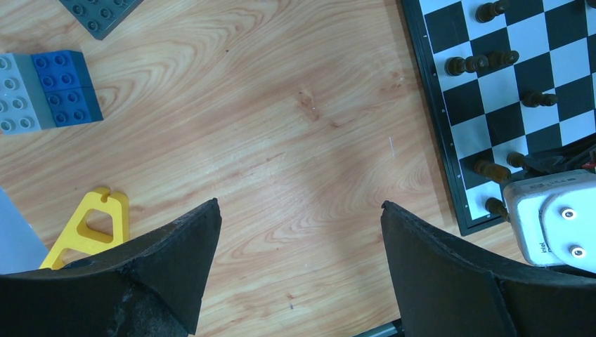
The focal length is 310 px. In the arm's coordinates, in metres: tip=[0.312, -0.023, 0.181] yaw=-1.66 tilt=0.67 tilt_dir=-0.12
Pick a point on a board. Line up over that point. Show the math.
Board: at (485, 124)
Where the gripper would land: (296, 152)
Error right in the picture ~ 0.186 m
Error up in the picture ~ 0.034 m
Picture right, in the arm's axes = (cos(yaw), sin(yaw)) = (cos(-1.66), sin(-1.66)) = (-0.089, -0.996)
Picture up, in the arm's axes = (-sin(yaw), cos(yaw)) = (0.996, -0.089)
Move = error right * picture right + error up * picture up = 0.186 * (-0.089, -0.996) + 0.034 * (0.996, -0.089) = (0.017, -0.188) m
New position = tip + move = (0.312, -0.023) + (0.017, -0.188) = (0.329, -0.211) m
Length of the move = sqrt(0.017**2 + (-0.188)**2) = 0.189 m
Lined up already (within 0.02 m)? 0.189 >= 0.02, so no
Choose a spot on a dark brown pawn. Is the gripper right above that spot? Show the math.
Dark brown pawn: at (458, 66)
Where the gripper would land: (296, 152)
Error right in the picture ~ 0.144 m
Error up in the picture ~ 0.086 m
Picture right, in the arm's axes = (cos(yaw), sin(yaw)) = (cos(-1.66), sin(-1.66)) = (-0.089, -0.996)
Picture up, in the arm's axes = (-sin(yaw), cos(yaw)) = (0.996, -0.089)
Move = error right * picture right + error up * picture up = 0.144 * (-0.089, -0.996) + 0.086 * (0.996, -0.089) = (0.073, -0.151) m
New position = tip + move = (0.312, -0.023) + (0.073, -0.151) = (0.385, -0.174) m
Length of the move = sqrt(0.073**2 + (-0.151)**2) = 0.168 m
Lined up (within 0.02 m)? 0.168 >= 0.02, so no
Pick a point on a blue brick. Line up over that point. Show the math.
Blue brick: at (60, 66)
Where the gripper would land: (296, 152)
Error right in the picture ~ -0.209 m
Error up in the picture ~ 0.078 m
Picture right, in the arm's axes = (cos(yaw), sin(yaw)) = (cos(-1.66), sin(-1.66)) = (-0.089, -0.996)
Picture up, in the arm's axes = (-sin(yaw), cos(yaw)) = (0.996, -0.089)
Move = error right * picture right + error up * picture up = -0.209 * (-0.089, -0.996) + 0.078 * (0.996, -0.089) = (0.096, 0.201) m
New position = tip + move = (0.312, -0.023) + (0.096, 0.201) = (0.408, 0.178) m
Length of the move = sqrt(0.096**2 + 0.201**2) = 0.223 m
Lined up already (within 0.02 m)? 0.223 >= 0.02, so no
